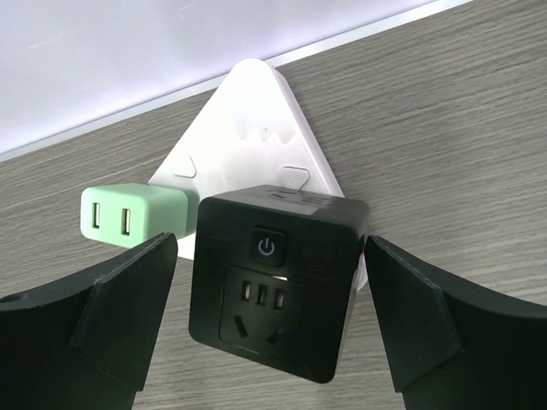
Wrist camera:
From the point of view of a person staring straight into this camera, is the green plug at (124, 215) toward their right or left? -> right
In a left-right flipped copy of this picture, which side would the green plug at (124, 215) be on relative to the black plug at (279, 249), left or right? -> right
